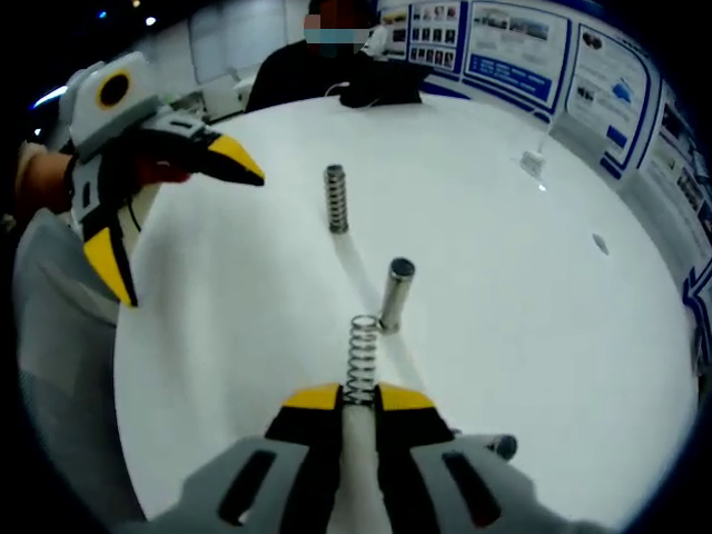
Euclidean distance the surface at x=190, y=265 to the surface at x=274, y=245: 8.2cm
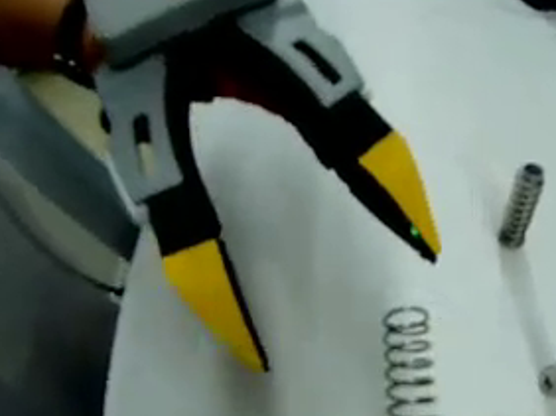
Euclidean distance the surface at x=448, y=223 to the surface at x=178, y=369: 17.8cm
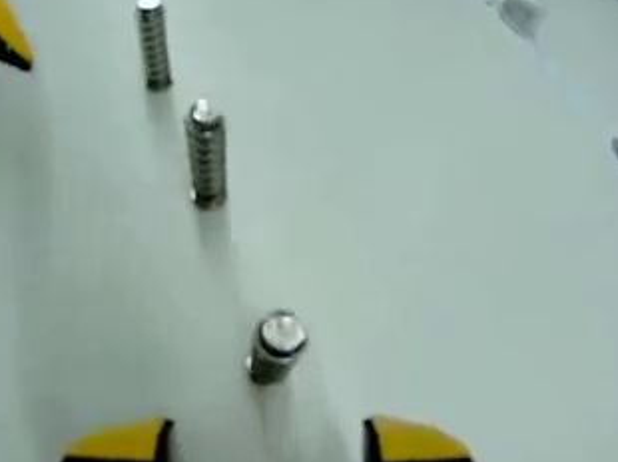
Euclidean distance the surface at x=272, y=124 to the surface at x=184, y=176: 5.7cm
